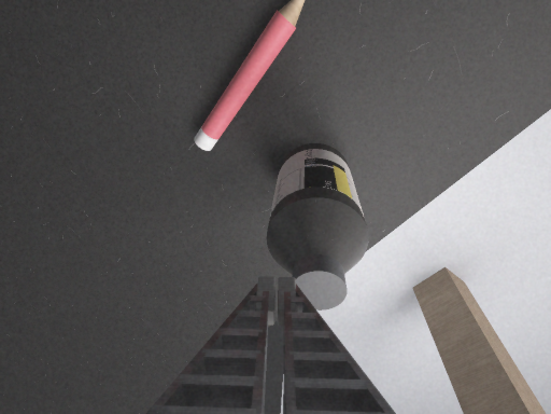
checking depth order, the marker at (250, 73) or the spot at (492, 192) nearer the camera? The marker at (250, 73)
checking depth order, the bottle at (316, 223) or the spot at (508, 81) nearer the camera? The bottle at (316, 223)
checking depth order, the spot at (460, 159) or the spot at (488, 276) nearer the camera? The spot at (460, 159)
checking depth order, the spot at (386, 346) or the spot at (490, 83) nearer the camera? The spot at (490, 83)
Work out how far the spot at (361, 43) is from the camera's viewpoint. 21.9 cm
